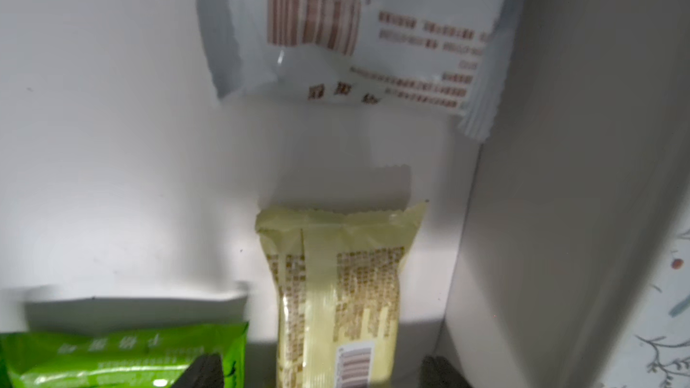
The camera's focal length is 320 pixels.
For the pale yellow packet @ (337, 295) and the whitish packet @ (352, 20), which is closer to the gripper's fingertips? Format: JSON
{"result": "pale yellow packet"}
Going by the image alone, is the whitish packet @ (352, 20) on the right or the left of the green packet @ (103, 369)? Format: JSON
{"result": "right"}
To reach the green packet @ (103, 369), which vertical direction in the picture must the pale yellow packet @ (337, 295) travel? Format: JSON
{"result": "down"}
